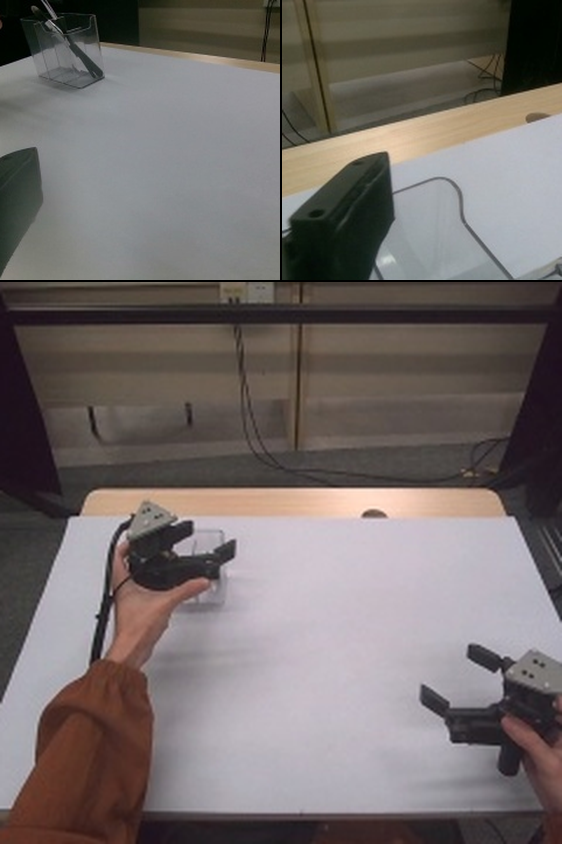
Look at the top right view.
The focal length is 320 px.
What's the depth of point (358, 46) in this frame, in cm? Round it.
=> 140 centimeters
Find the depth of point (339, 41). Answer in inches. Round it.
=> 53 inches
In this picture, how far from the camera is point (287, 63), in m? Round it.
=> 1.29 meters
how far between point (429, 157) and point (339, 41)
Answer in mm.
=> 1160 millimeters
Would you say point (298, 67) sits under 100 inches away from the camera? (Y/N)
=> Y
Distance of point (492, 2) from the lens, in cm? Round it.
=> 163 centimeters
